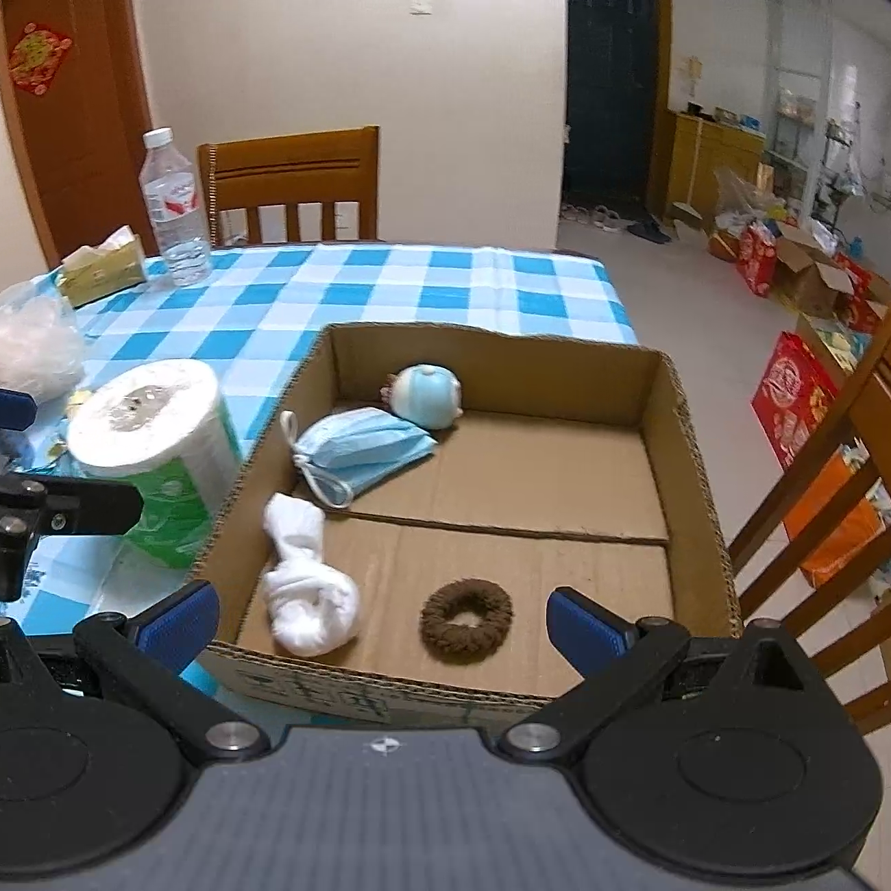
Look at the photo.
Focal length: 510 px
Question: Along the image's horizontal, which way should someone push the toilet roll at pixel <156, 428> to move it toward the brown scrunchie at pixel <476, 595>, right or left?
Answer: right

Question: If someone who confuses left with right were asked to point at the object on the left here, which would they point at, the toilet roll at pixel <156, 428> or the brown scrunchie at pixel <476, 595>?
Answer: the brown scrunchie

